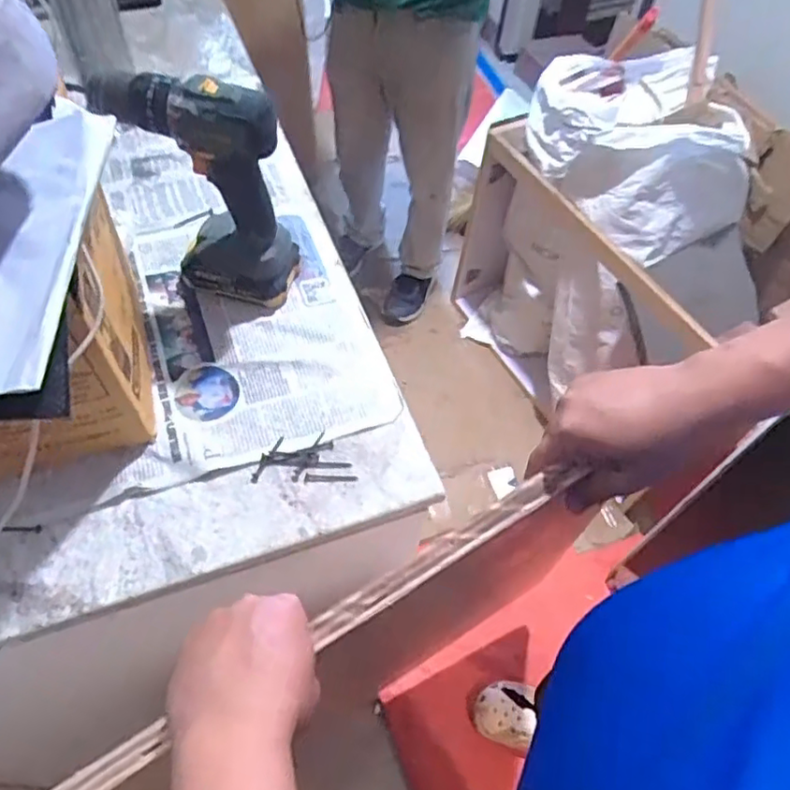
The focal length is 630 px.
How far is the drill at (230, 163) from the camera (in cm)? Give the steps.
Edges: (147, 72), (276, 309)
Physical size ≈ 25.7 cm
Apparent size = √((276 - 147)² + (309 - 72)²) = 270 px
Distance = focal length · physical size / apparent size = 630 · 25.7 / 270 = 60.0 cm
